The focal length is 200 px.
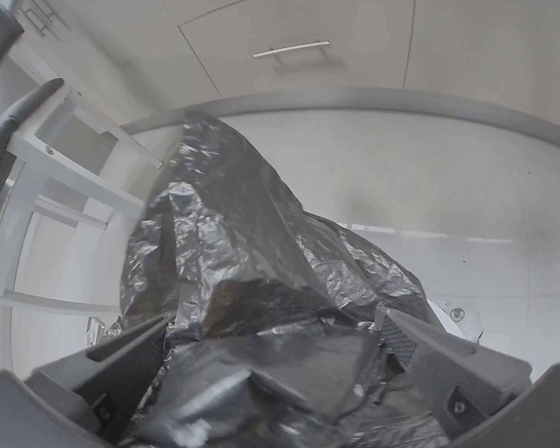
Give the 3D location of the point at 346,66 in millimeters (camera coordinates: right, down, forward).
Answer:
(136, -317, 326)

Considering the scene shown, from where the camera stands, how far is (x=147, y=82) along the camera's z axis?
430 millimetres

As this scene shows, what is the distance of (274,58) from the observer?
0.341 m

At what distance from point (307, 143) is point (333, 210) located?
0.194m

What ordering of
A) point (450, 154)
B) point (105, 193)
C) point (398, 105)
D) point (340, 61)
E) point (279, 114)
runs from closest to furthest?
point (105, 193), point (340, 61), point (450, 154), point (398, 105), point (279, 114)

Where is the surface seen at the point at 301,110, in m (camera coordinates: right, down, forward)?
(0.065, -0.329, 0.533)

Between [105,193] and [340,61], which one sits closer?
[105,193]

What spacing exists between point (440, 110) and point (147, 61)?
0.777 meters

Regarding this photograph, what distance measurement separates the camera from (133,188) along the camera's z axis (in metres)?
0.637

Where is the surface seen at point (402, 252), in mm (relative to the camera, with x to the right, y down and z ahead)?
(235, 57, 350)

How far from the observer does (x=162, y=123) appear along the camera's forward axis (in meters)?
0.698

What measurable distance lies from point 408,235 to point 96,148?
1296mm

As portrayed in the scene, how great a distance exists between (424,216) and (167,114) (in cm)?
87.6

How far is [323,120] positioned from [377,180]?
0.230 metres

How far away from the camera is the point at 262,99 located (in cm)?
51.6

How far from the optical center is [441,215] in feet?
1.131

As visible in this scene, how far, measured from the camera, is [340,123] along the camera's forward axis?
0.482 meters

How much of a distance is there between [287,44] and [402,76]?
0.242 meters

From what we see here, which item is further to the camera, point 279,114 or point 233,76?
point 279,114

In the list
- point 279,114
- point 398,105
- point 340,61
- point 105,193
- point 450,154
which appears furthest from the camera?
point 279,114

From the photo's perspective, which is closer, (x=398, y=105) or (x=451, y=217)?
(x=451, y=217)

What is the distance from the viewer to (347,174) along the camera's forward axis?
0.431 metres

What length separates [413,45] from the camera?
0.237 meters
